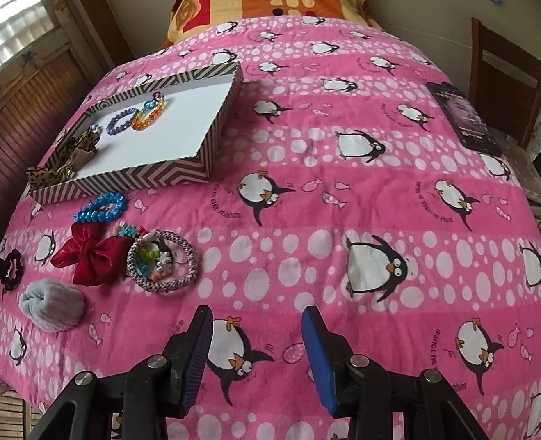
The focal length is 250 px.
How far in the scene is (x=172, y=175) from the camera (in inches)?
8.99

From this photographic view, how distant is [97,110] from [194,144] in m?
0.310

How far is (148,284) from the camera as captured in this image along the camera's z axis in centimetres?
18.1

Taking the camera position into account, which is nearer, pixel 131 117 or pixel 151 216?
pixel 151 216

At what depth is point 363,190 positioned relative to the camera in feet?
0.704

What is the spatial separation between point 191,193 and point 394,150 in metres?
0.214

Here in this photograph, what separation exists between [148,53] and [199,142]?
0.834 metres

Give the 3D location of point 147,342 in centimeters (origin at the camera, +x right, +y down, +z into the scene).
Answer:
(-9.4, 9.2, 16.0)

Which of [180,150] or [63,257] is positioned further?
[180,150]

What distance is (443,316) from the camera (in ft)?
0.480

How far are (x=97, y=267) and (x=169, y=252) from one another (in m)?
0.073

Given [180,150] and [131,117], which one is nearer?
[180,150]

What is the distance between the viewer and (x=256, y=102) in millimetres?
317

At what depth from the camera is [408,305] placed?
0.156 metres

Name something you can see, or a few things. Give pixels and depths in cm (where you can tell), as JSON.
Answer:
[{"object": "striped box", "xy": [152, 173], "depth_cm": 22.6}, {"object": "sparkly bangle", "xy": [163, 266]}, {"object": "wooden chair", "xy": [509, 72]}, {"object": "pale fluffy scrunchie", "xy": [51, 305], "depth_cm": 14.4}, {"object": "red bow", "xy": [90, 255], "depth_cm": 19.7}, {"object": "dark phone", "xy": [463, 120]}]

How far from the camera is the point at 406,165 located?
8.94 inches

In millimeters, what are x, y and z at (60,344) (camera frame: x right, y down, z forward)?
(-206, 116, 160)

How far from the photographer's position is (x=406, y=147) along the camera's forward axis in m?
0.242
